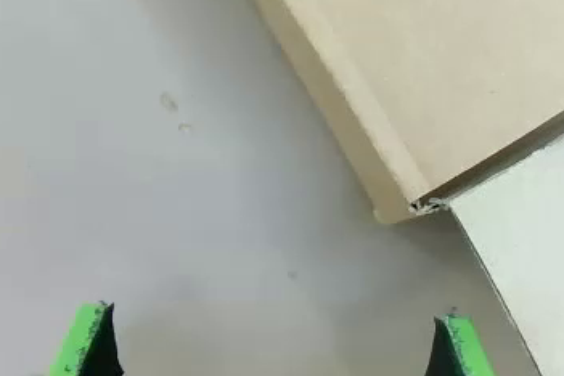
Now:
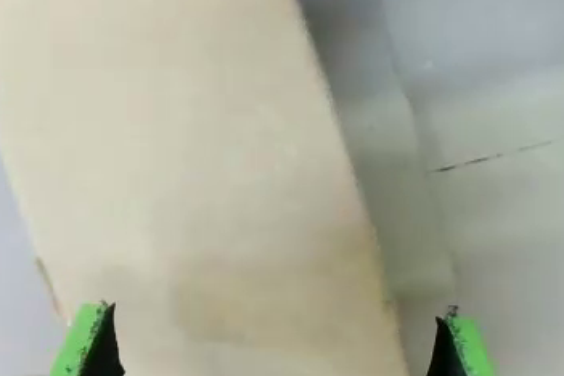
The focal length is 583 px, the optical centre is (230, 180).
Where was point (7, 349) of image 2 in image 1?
[18, 227]
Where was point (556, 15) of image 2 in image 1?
out of view
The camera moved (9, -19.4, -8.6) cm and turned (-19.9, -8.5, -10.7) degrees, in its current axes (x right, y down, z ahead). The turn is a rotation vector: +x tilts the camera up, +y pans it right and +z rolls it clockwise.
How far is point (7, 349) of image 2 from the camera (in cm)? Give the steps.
Same point in image 1: (18, 227)
Lens distortion: too large to triangulate
Estimated depth ≈ 34.8 cm
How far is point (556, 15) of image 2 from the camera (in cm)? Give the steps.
Same point in image 1: out of view, so can't triangulate
Estimated depth ≈ 21.2 cm
